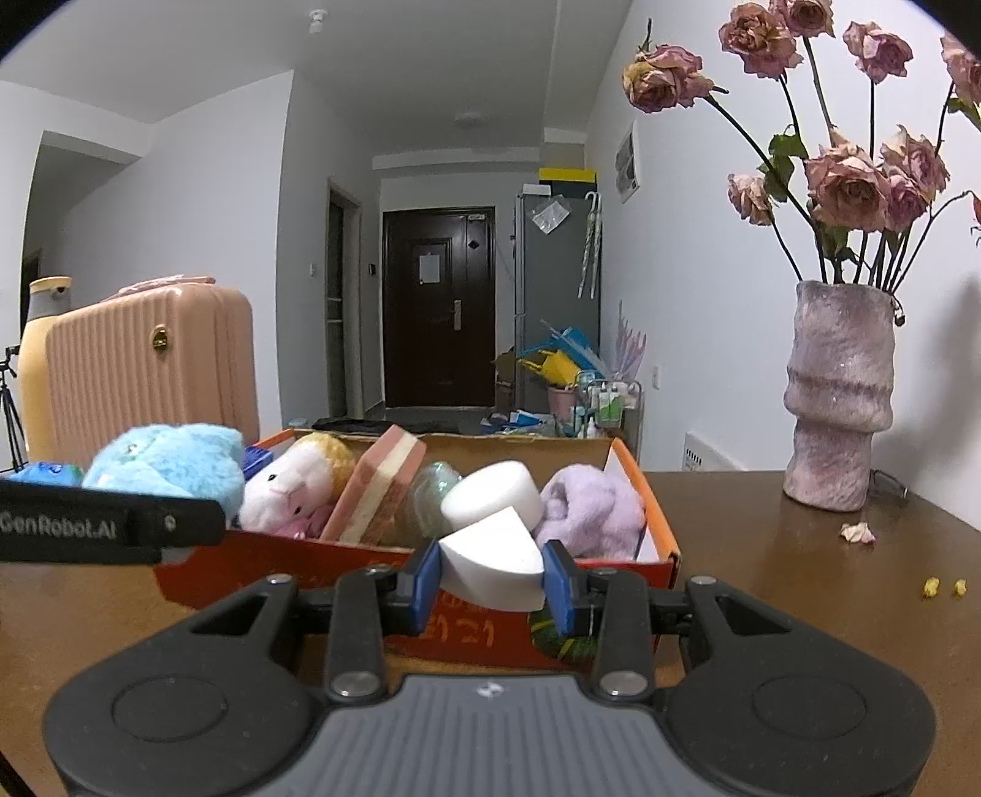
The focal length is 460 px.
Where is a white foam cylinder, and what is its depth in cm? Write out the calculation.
Position in the image: (502, 485)
Endpoints: (446, 495), (539, 495)
Apparent size = 539 - 446 = 93 px
Physical size ≈ 5.9 cm
Distance = focal length · physical size / apparent size = 460 · 5.9 / 93 = 29.2 cm
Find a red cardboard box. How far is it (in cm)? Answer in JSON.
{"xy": [465, 634], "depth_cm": 21.6}
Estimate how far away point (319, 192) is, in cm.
283.7
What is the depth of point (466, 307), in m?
4.584
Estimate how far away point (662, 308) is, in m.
1.630
